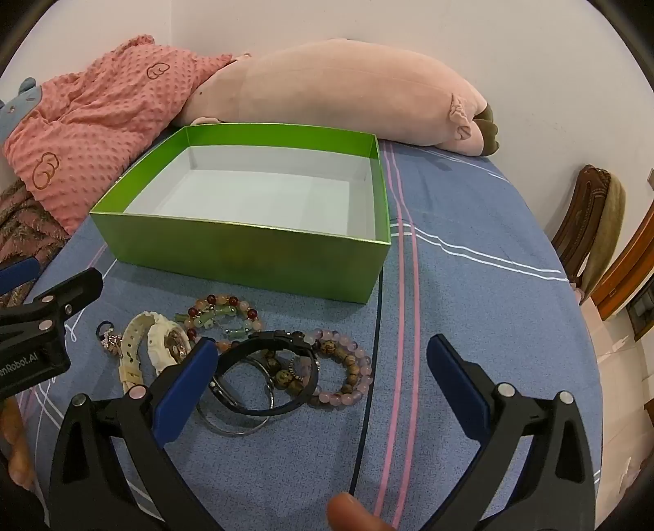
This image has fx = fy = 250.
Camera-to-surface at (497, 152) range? The surface at (497, 152) sits about 592 mm away.
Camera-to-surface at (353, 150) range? The surface at (353, 150) sits about 302 mm away.
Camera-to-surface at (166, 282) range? The surface at (166, 282) sits about 207 mm away.
